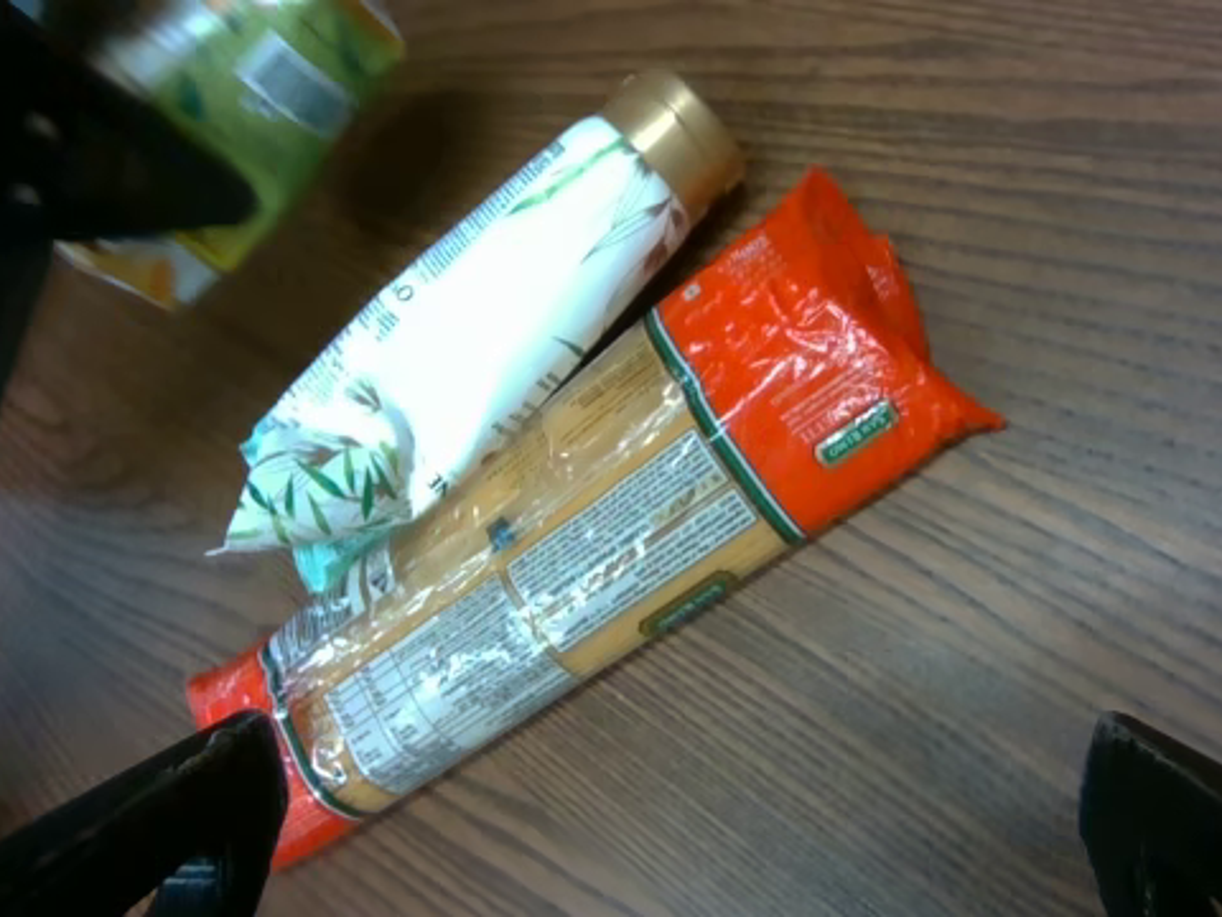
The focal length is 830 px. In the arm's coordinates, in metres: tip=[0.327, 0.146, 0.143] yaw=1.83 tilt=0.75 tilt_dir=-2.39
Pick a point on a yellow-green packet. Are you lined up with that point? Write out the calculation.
Yellow-green packet: pixel (258, 72)
Going straight down, the gripper lands at: (903, 686)
Offset right in the picture ≈ -0.180 m
Offset up in the picture ≈ 0.192 m
Picture right, in the arm's axes = (cos(yaw), sin(yaw)) = (cos(1.83), sin(1.83)) = (-0.256, 0.967)
Picture up, in the arm's axes = (-sin(yaw), cos(yaw)) = (-0.967, -0.256)
Move = offset right × picture right + offset up × picture up = -0.180 × (-0.256, 0.967) + 0.192 × (-0.967, -0.256) = (-0.140, -0.223) m
New position = tip + move = (0.327, 0.146) + (-0.140, -0.223) = (0.187, -0.077) m
Length of the move = √((-0.140)² + (-0.223)²) = 0.263 m
Lined up (within 0.02 m)? 0.263 ≥ 0.02, so no
